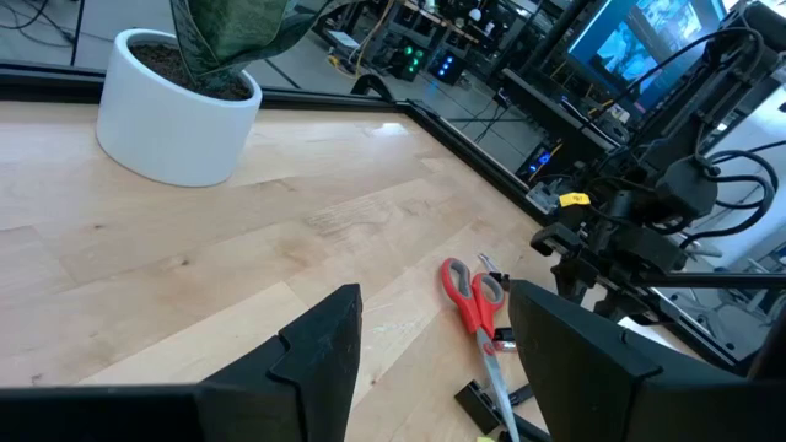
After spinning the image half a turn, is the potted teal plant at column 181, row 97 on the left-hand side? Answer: no
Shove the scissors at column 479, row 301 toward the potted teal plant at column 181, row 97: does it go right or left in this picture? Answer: left
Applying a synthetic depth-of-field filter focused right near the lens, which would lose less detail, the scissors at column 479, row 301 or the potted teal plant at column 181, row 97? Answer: the potted teal plant
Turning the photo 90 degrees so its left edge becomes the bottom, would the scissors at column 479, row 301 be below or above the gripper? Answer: above
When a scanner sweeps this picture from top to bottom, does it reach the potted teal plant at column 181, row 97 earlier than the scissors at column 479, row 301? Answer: yes
